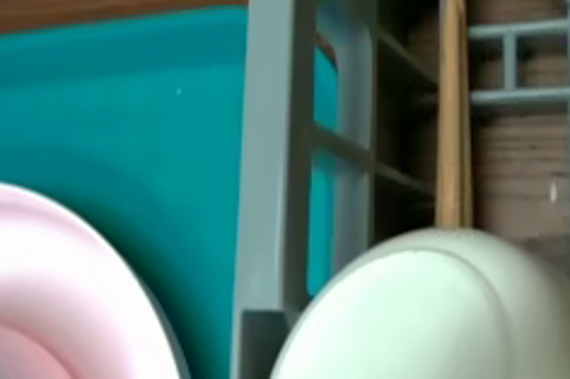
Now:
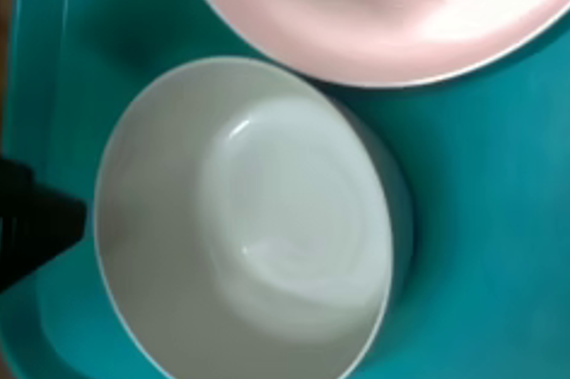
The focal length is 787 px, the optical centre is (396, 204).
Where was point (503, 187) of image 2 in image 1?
out of view
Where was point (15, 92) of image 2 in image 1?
out of view
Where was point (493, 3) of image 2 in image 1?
out of view
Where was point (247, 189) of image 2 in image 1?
out of view
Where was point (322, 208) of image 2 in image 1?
out of view
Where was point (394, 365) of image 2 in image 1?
out of view
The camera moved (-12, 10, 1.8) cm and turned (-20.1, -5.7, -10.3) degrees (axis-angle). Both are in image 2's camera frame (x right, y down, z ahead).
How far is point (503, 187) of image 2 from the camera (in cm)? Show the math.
Same point in image 1: out of view, so can't triangulate
Estimated depth ≈ 27.2 cm
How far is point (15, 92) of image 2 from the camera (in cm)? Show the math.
Same point in image 1: out of view, so can't triangulate
Estimated depth ≈ 34.3 cm
